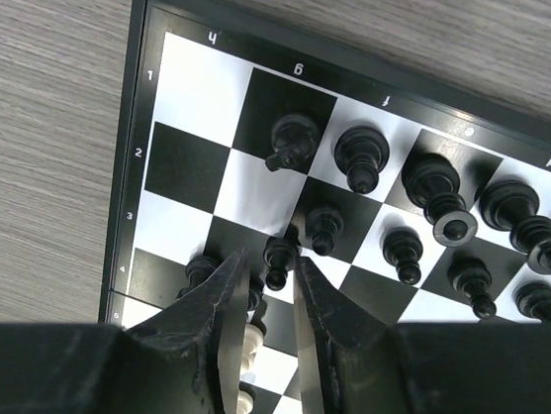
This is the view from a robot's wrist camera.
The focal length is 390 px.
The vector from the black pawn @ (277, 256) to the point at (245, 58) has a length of 7.7 cm.
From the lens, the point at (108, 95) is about 16.7 cm away.
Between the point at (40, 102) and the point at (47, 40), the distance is 2.8 cm.
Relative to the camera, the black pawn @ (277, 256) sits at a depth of 16.0 cm.
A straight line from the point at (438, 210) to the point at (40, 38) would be 16.8 cm long.
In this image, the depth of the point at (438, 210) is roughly 11.7 cm.
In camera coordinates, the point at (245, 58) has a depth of 13.5 cm.
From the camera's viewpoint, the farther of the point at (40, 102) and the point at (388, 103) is the point at (40, 102).
